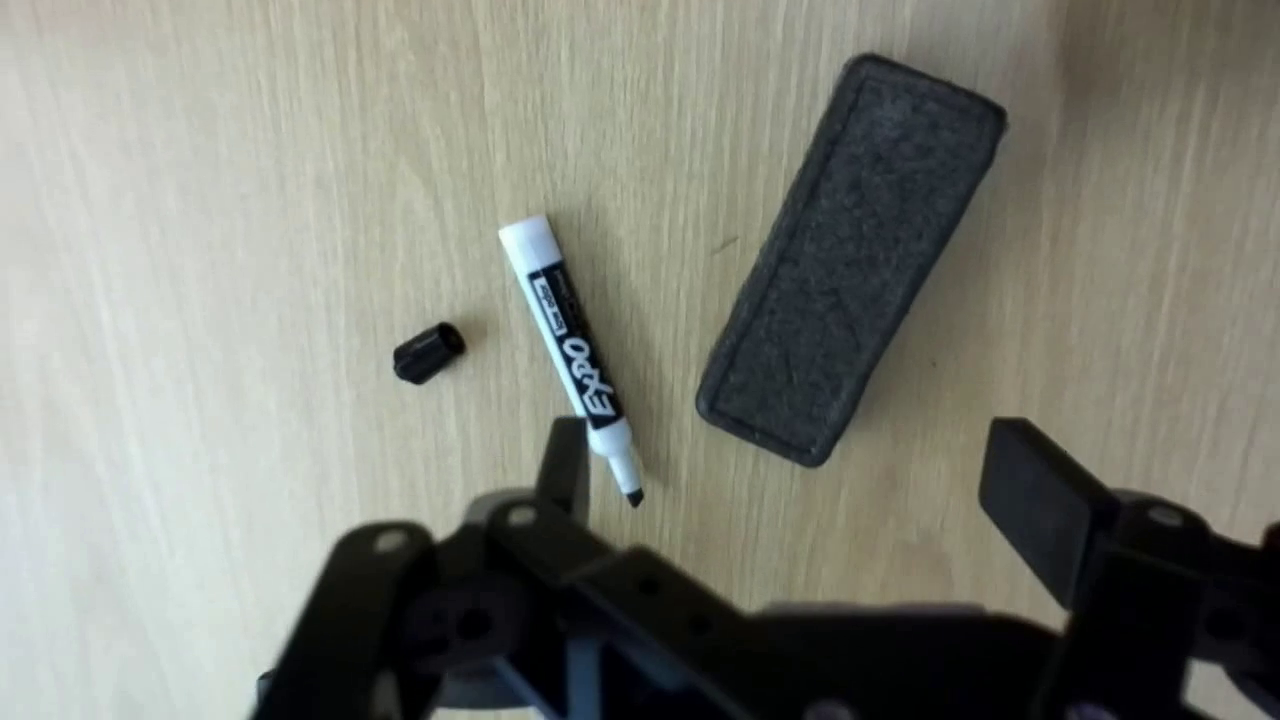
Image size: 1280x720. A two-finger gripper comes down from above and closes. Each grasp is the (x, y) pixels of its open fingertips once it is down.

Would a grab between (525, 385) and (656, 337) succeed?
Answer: Yes

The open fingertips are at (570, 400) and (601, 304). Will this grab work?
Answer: No

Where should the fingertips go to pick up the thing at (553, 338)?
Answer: [[547, 377], [632, 349]]

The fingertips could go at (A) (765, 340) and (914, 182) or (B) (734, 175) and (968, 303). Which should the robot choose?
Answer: B

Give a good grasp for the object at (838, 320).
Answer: [[739, 224], [936, 308]]

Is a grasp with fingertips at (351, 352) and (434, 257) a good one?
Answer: No

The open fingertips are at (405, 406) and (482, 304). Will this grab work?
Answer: Yes

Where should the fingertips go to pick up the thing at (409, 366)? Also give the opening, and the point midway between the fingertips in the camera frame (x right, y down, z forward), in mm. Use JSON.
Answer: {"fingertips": [[405, 311], [462, 390]], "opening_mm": 39, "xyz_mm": [-86, -5, 298]}

